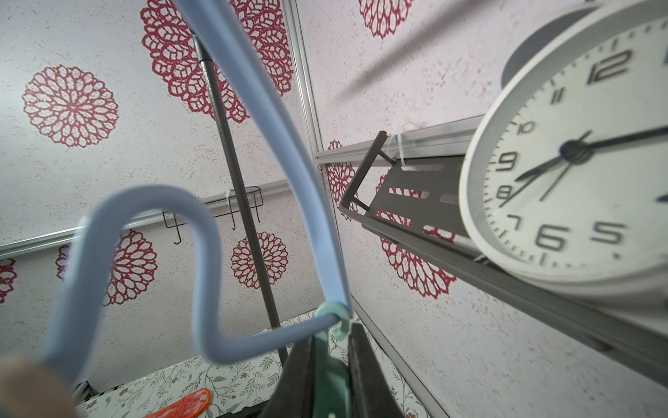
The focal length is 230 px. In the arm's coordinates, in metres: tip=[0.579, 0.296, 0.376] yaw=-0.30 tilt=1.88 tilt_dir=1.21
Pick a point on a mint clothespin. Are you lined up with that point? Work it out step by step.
Mint clothespin: at (330, 378)
Where the gripper would land, going straight down: (332, 337)
Offset right in the image ≈ 0.001 m
Offset up in the image ≈ -0.027 m
Image right, in the arm's axes = (cos(yaw), sin(yaw)) = (cos(-0.30), sin(-0.30)) = (0.955, -0.296)
Image up, in the arm's axes = (-sin(yaw), cos(yaw)) = (0.296, 0.955)
Move = offset right × image right + offset up × image up = 0.001 × (0.955, -0.296) + (-0.027) × (0.296, 0.955) = (-0.007, -0.026) m
New position = tip + move = (0.579, 0.296) + (-0.007, -0.026) = (0.572, 0.270) m
Length of the move = √((-0.007)² + (-0.026)²) = 0.027 m
Lined up (within 0.02 m)? 0.027 ≥ 0.02, so no
